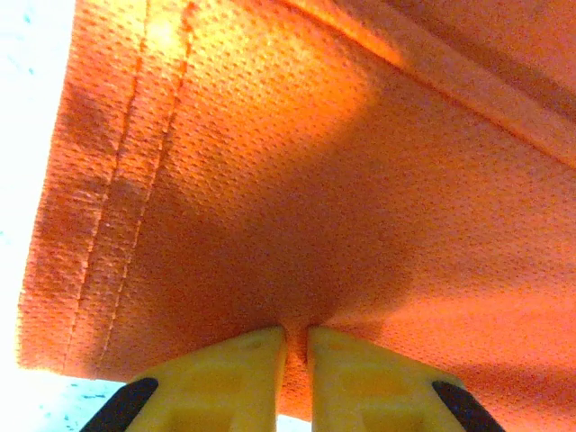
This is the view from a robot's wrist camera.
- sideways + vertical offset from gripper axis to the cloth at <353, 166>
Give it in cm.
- Roughly 1.2 centimetres right and 5.0 centimetres up.
